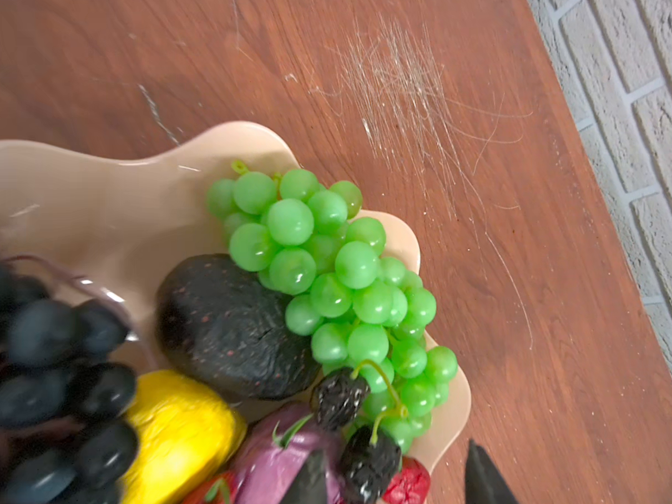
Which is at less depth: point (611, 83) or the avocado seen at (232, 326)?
the avocado seen at (232, 326)
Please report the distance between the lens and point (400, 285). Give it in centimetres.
approximately 19.6 cm
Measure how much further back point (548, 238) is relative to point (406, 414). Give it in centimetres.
approximately 20.9 cm
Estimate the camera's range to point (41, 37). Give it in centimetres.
approximately 23.2 cm
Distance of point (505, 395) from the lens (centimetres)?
approximately 31.4 cm
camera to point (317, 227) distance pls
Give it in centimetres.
approximately 17.4 cm
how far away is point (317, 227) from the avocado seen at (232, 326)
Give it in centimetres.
approximately 5.4 cm
